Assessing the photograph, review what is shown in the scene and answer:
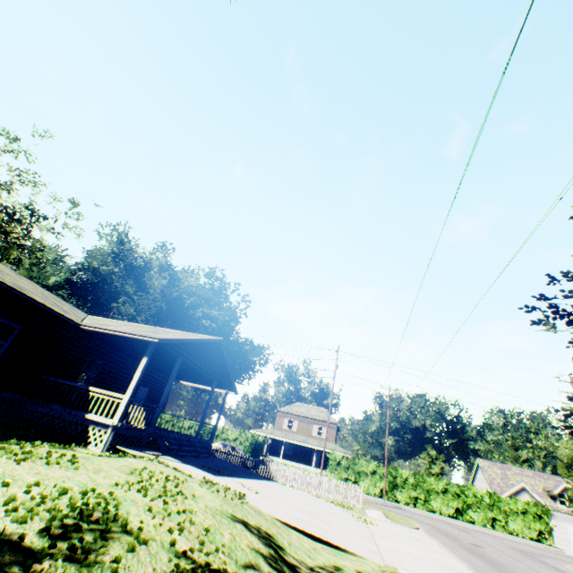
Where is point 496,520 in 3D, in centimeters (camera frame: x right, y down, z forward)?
(2127, 2372, 2903)

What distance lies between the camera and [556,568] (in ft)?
52.3

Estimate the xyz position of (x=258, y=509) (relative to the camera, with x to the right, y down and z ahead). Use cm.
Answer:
(-88, 695, 891)

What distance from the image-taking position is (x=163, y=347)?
45.3 feet

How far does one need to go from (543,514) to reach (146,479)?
41009mm

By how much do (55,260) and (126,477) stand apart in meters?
87.9

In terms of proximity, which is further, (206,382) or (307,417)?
(307,417)

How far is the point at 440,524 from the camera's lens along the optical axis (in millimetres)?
22328

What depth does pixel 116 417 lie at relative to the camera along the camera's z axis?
1138 cm

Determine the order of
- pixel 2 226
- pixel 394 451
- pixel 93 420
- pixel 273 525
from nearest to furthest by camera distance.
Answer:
pixel 273 525, pixel 93 420, pixel 2 226, pixel 394 451

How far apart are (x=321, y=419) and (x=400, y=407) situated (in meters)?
42.3

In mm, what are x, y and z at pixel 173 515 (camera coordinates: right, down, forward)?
(-2097, 4235, 5305)

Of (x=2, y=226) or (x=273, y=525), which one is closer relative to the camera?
(x=273, y=525)

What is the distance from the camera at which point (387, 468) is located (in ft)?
110

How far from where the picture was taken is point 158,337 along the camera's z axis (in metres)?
12.7

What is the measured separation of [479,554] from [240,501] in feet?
45.0

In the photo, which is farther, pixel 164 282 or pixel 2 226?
pixel 164 282

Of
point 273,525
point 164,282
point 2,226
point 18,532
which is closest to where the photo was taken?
point 18,532

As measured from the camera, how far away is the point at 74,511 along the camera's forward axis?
4.22 meters

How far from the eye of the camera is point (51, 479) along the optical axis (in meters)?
5.14

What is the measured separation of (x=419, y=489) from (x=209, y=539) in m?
35.7

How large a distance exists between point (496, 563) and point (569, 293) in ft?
49.1

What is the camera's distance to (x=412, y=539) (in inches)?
503
